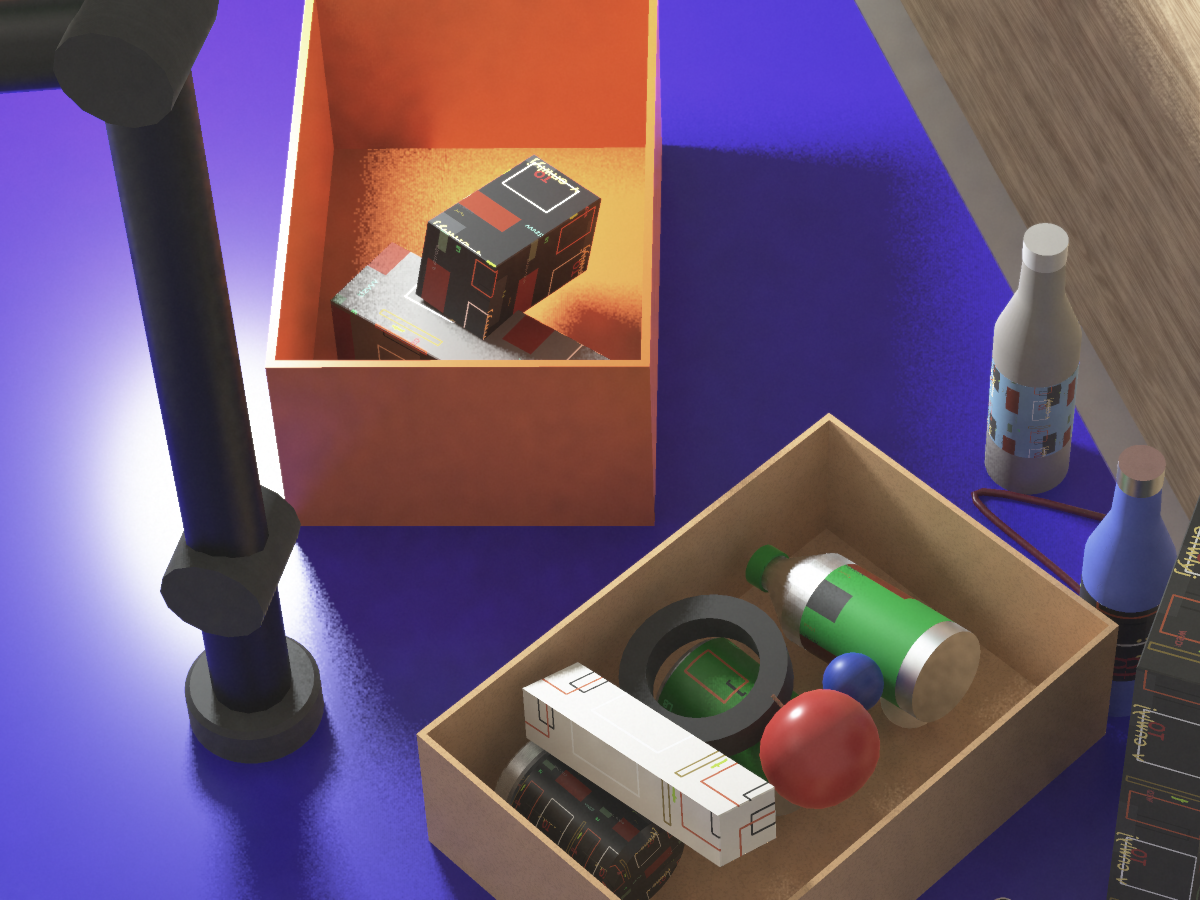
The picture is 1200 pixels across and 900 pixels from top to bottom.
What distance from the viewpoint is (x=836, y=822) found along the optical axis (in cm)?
247.2

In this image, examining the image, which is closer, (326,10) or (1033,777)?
(1033,777)

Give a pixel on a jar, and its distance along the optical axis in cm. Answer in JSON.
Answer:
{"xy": [590, 824], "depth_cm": 238.8}

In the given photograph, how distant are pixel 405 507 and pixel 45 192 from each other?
44.6 cm

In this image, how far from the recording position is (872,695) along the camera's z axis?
7.943 ft

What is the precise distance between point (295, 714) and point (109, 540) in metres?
0.235

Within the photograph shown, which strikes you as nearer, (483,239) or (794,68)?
(483,239)

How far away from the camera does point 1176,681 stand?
2153mm

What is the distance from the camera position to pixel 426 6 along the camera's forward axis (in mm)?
2777

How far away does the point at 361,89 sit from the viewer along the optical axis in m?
2.844

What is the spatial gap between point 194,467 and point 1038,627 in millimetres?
583

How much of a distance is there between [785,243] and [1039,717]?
1.773ft

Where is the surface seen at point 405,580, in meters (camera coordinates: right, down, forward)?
(-0.136, 0.091, 2.619)

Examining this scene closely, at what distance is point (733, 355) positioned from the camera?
9.011 feet

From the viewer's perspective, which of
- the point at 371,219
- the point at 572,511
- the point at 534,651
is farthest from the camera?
the point at 371,219

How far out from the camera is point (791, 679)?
2.441m

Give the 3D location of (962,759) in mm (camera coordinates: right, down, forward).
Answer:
(229, 195, 2360)

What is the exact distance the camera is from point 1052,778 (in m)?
2.490
